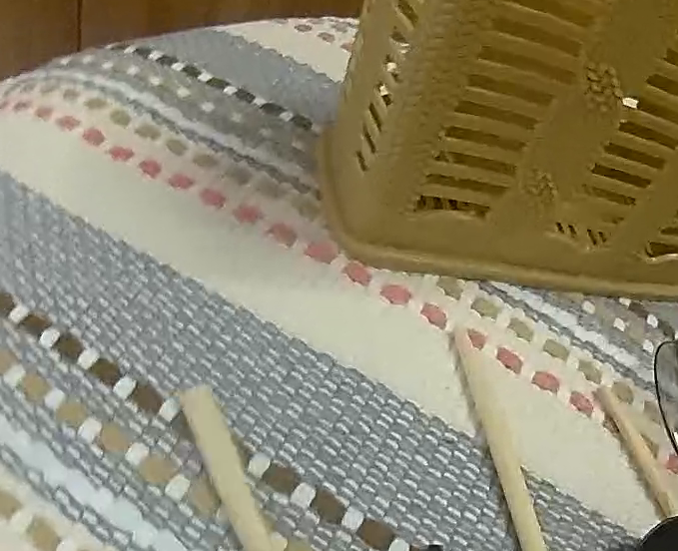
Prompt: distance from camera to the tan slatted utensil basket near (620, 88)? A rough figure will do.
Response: 14 centimeters.

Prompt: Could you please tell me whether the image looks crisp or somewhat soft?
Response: The image looks somewhat soft, with fine details slightly blurred.

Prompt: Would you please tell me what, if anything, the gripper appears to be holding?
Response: Nothing that can be seen

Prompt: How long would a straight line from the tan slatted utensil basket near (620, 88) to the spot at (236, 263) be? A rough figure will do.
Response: 12 centimeters.

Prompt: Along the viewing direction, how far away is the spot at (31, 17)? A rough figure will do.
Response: 39 centimeters.

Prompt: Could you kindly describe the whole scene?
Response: A tan plastic basket with slatted openings sits on a woven, striped cloth in grey, cream, pink and brown. Several pale, wood-coloured sticks or handles lie in the foreground, and dark objects are partly visible at the lower right edge. A brown wooden surface shows in the upper left background.

